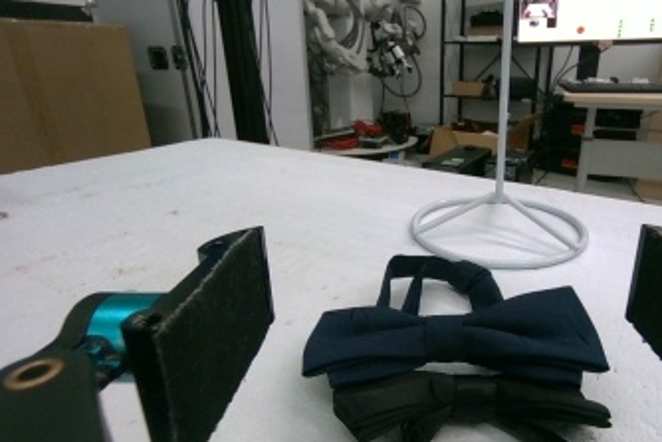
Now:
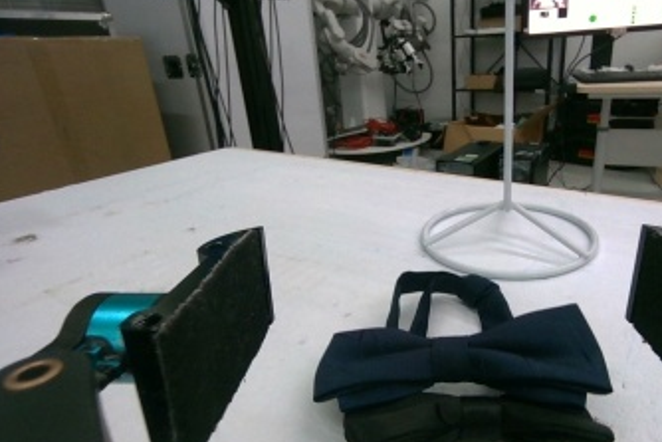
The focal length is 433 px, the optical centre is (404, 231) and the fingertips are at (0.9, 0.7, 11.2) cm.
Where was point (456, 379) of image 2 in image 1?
[448, 359]
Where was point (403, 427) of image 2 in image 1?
[395, 401]
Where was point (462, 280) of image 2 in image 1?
[454, 266]
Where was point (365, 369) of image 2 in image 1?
[356, 345]
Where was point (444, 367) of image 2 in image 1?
[438, 345]
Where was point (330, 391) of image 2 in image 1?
[318, 366]
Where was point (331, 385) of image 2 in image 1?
[321, 360]
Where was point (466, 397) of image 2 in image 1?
[460, 375]
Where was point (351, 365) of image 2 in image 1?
[342, 341]
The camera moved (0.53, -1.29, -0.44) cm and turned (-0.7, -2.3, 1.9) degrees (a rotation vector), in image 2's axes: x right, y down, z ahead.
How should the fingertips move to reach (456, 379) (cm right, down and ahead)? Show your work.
Same point in image 1: (448, 359)
Lens distortion: small
With the camera's turn undone = (448, 359) rotated by (0.7, 2.3, -1.9) degrees = (470, 352)
Parallax in y = 352 - 379 = -27 px
Pixels from centre = 352 - 231 = 121 px
Depth = (focal length * move down - pixels from centre * move ahead) / parallax = (433 * (-1.29) - 121 * (-0.44)) / (-27) = (-558.57 - (-53.24)) / (-27) = -505.33 / (-27) = 18.7 cm
Right of the camera = (x - centre x) * depth / focal length = (456 - 404) * 18.7 / 433 = 2.2 cm
Down from the camera = (y - centre y) * depth / focal length = (379 - 231) * 18.7 / 433 = 6.4 cm
Offset = (right, down, depth) - fingertips = (2.2, 6.4, 18.7) - (0.9, 0.7, 11.2) = (1.3, 5.7, 7.5) cm
Between the fingers? no
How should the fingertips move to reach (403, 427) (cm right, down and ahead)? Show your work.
Same point in image 1: (395, 401)
Lens distortion: small
With the camera's turn undone = (395, 401) rotated by (0.7, 2.3, -1.9) degrees = (418, 395)
Parallax in y = 395 - 427 = -32 px
Pixels from centre = 395 - 231 = 164 px
Depth = (focal length * move down - pixels from centre * move ahead) / parallax = (433 * (-1.29) - 164 * (-0.44)) / (-32) = (-558.57 - (-72.16)) / (-32) = -486.41 / (-32) = 15.2 cm
Right of the camera = (x - centre x) * depth / focal length = (403 - 404) * 15.2 / 433 = 0.0 cm
Down from the camera = (y - centre y) * depth / focal length = (427 - 231) * 15.2 / 433 = 6.9 cm
Offset = (right, down, depth) - fingertips = (0.0, 6.9, 15.2) - (0.9, 0.7, 11.2) = (-0.9, 6.2, 4.0) cm
Between the fingers? no
